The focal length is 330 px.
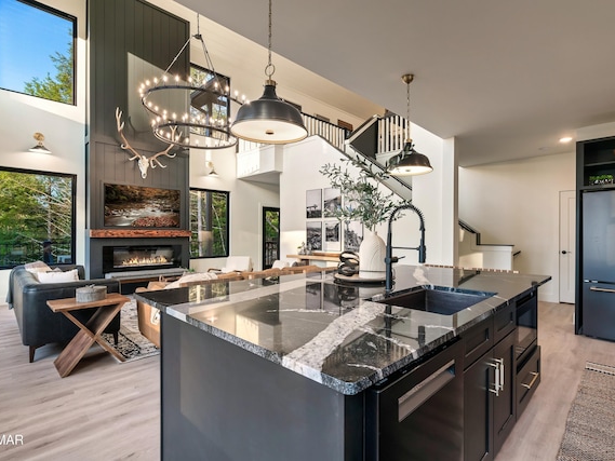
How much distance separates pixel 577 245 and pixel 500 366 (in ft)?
11.3

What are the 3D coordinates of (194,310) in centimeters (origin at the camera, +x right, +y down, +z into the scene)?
(-46, 33, 137)

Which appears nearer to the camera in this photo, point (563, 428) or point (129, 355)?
point (563, 428)

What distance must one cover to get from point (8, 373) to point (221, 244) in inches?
235

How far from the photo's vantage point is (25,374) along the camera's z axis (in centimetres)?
307

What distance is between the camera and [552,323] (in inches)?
179

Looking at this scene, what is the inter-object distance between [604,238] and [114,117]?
833 centimetres

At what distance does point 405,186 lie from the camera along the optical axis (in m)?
6.04

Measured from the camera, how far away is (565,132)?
4.34m

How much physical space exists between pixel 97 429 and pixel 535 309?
3191 millimetres

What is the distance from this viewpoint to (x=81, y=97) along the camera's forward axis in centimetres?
690

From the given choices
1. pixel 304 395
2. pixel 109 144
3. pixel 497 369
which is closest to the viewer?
pixel 304 395

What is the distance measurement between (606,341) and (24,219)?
9.34m

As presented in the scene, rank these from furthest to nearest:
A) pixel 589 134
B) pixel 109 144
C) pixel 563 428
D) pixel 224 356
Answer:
pixel 109 144 → pixel 589 134 → pixel 563 428 → pixel 224 356

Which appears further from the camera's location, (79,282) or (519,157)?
(519,157)

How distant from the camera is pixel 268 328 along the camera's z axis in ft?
3.70

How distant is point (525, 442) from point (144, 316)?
11.6 ft

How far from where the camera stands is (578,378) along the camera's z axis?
2.83 m

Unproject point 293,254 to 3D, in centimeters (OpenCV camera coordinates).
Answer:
(-33, 58, 802)

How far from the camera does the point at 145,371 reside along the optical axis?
10.2 ft

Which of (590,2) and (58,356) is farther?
(58,356)

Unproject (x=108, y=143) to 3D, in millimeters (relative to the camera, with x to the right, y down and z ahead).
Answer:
(-3914, -1731, 6647)

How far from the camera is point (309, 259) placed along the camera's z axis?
7379mm
